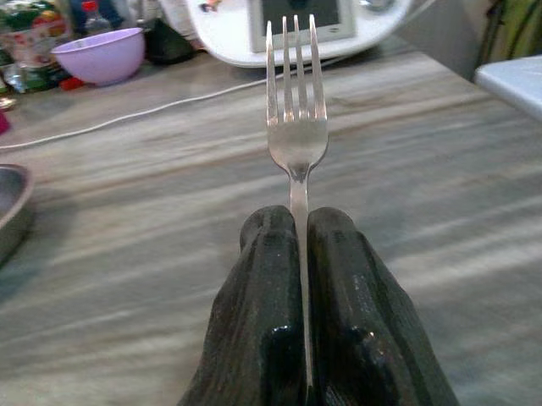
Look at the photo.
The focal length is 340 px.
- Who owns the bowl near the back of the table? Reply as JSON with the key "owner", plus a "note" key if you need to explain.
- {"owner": null, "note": "The photo can't show who owns the bowl."}
- dist the point at (140,123) to the point at (250,122)? (Unit: mm)
- Approximately 136 millimeters
- Of the two, the point at (105,160) and the point at (69,51), which is closest to the camera?
- The point at (105,160)
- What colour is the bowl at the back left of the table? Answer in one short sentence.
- The bowl is light purple.
- depth of the fork at (296,127)
(Unit: mm)
- Approximately 135 millimeters
- Report the depth value at the point at (417,237). (Unit: mm)
- Approximately 163 millimeters
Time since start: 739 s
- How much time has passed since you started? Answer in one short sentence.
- 739 seconds have passed since I started.
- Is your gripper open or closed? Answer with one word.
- Closed
